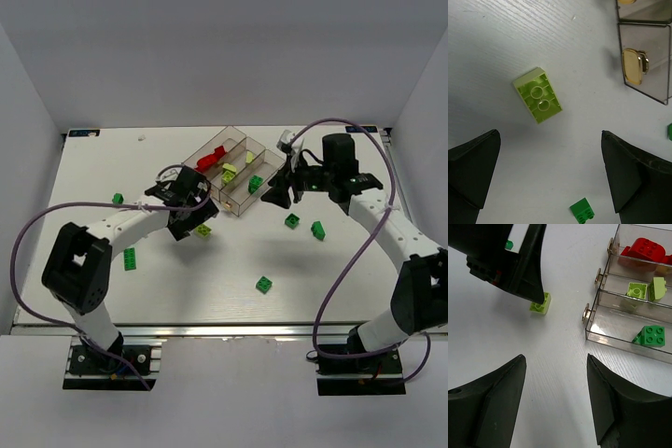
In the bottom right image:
Which object lies further away from the lens, the green lego at x=654, y=336 or the spot at x=643, y=324?
Answer: Between the green lego at x=654, y=336 and the spot at x=643, y=324, the one lying at greater depth is the spot at x=643, y=324.
Judging from the image, how far is the green lego at x=654, y=336 from the spot at x=576, y=413?
Answer: A string stretched from the green lego at x=654, y=336 to the spot at x=576, y=413 would measure 7.4 in.
Let me know the depth of the spot at x=576, y=413.
Answer: The scene depth at the spot at x=576, y=413 is 12.7 in.
The spot at x=578, y=330 nearer to the lens than the spot at x=534, y=233?
Answer: No.
what depth is the spot at x=503, y=312 at
Answer: The spot at x=503, y=312 appears at a camera distance of 15.9 in.
